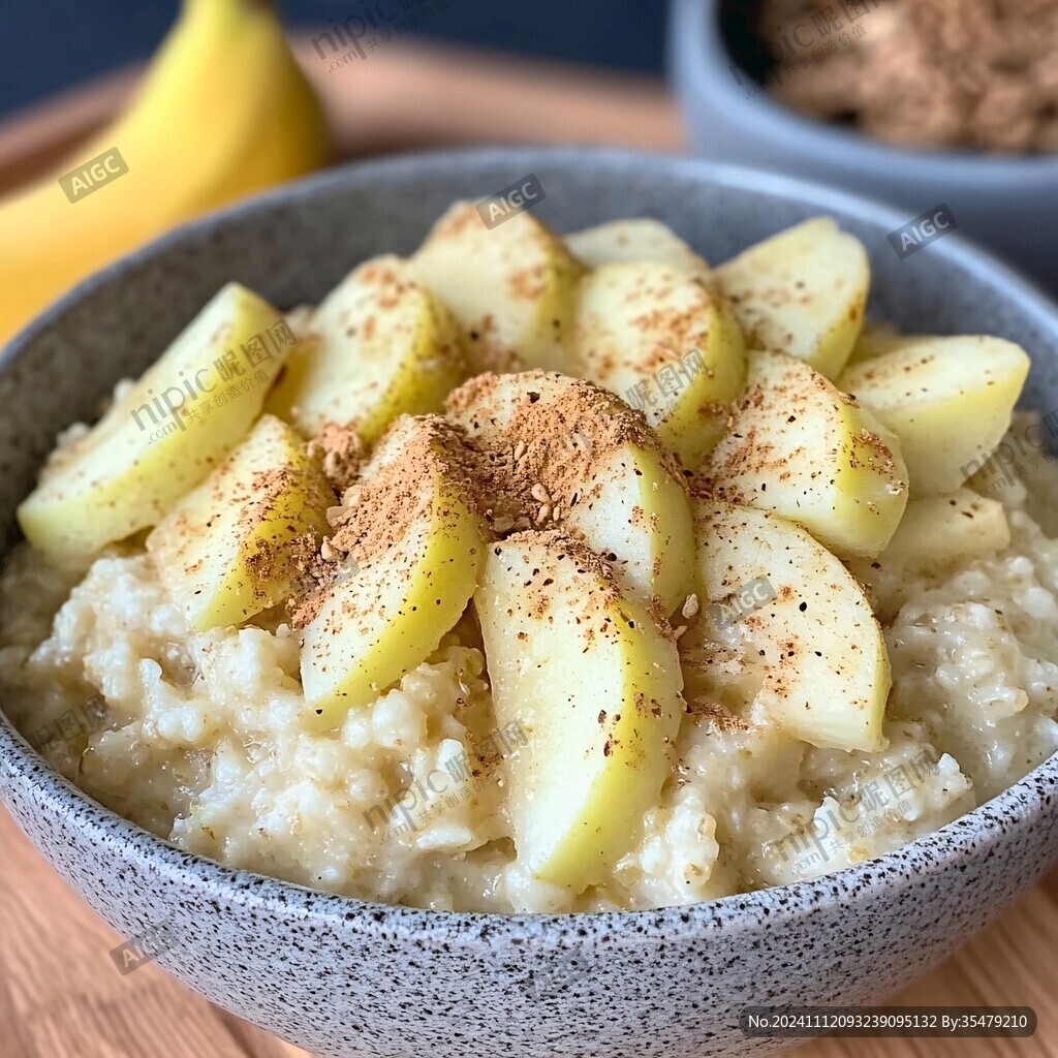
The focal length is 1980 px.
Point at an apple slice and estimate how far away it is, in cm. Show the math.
Pixel: (576, 702)
Opposite edges: (554, 530), (601, 879)
Apparent span = sqrt((601 - 554)^2 + (879 - 530)^2) = 352 px
Physical span ≈ 5.0 cm
Distance = focal length * physical span / apparent span = 1980 * 5.0 / 352 = 28.1 cm
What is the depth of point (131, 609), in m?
0.310
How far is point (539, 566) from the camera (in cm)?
29.0
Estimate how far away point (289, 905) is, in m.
0.262
